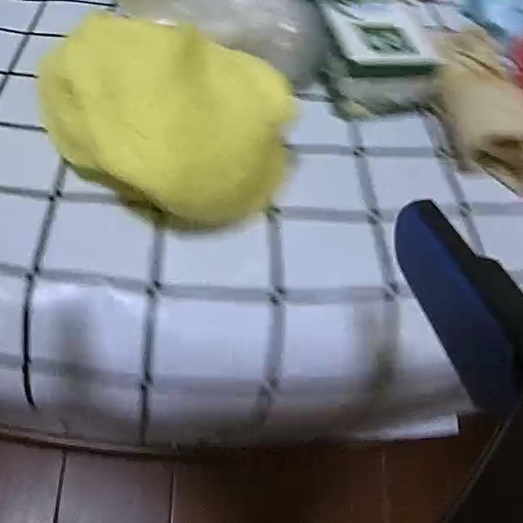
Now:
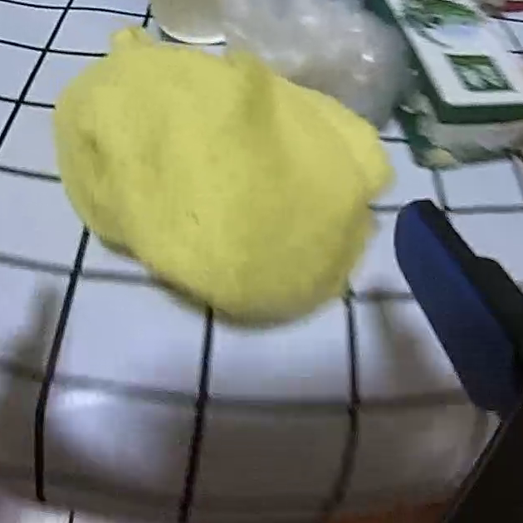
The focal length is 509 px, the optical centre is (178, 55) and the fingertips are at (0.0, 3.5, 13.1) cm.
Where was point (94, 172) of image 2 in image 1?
[69, 110]
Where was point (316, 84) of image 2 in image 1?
[246, 50]
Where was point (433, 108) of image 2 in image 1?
[346, 68]
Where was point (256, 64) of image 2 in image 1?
[195, 33]
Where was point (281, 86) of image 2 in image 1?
[212, 49]
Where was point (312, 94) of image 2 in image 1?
[236, 53]
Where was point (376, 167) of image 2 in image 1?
[283, 106]
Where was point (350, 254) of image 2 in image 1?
[269, 176]
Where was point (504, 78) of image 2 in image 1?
[409, 43]
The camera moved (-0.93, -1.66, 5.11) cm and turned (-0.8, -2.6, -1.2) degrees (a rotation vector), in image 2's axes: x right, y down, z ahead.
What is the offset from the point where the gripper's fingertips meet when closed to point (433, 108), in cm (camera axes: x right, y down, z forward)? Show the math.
Match in image 1: (346, 68)
Lens distortion: too large to triangulate
Depth by eye ≈ 17.9 cm
Right of the camera ≈ 9.9 cm
Down from the camera ≈ 2.0 cm
Offset = (right, down, depth) - fingertips = (9.9, 2.0, 17.9) - (0.0, 3.5, 13.1) = (9.9, -1.5, 4.8) cm
Between the fingers? no
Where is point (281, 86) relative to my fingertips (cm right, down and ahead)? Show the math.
Match in image 1: (212, 49)
Lens distortion: small
Corrected for the turn = (212, 49) rotated by (0.8, 2.6, 1.2) degrees = (235, 43)
Disparity in x = 235 - 281 = -46 px
Pixels from centre = 235 - 178 = 57 px
Depth = (focal length · move right - pixels from centre · move ahead) / disparity = (509 · (-0.93) - 57 · 5.11) / (-46) = (-473.37 - 291.27) / (-46) = -764.64 / (-46) = 16.6 cm
Right of the camera = (x - centre x) · depth / focal length = (281 - 178) · 16.6 / 509 = 3.4 cm
Down from the camera = (y - centre y) · depth / focal length = (86 - 55) · 16.6 / 509 = 1.0 cm
Offset = (right, down, depth) - fingertips = (3.4, 1.0, 16.6) - (0.0, 3.5, 13.1) = (3.4, -2.5, 3.5) cm
Between the fingers? no
